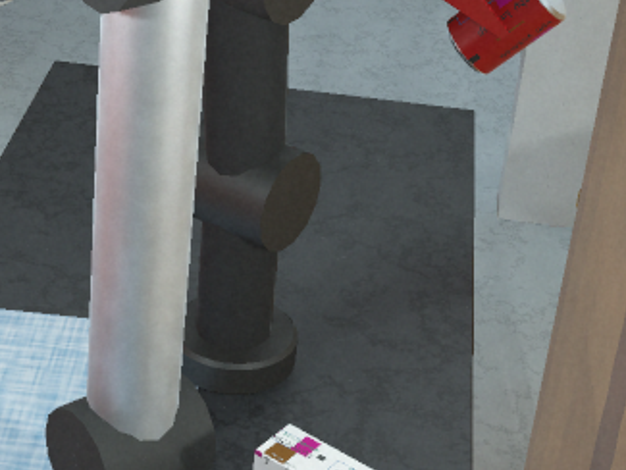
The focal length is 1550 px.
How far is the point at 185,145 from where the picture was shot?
0.981 metres

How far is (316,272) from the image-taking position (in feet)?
5.221

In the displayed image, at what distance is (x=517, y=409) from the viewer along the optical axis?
243.2 cm

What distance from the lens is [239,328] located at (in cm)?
139.0

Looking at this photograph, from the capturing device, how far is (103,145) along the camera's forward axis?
98.2cm

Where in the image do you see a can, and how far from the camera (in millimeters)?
(517, 12), 1649 millimeters

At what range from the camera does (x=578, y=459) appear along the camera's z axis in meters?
1.748
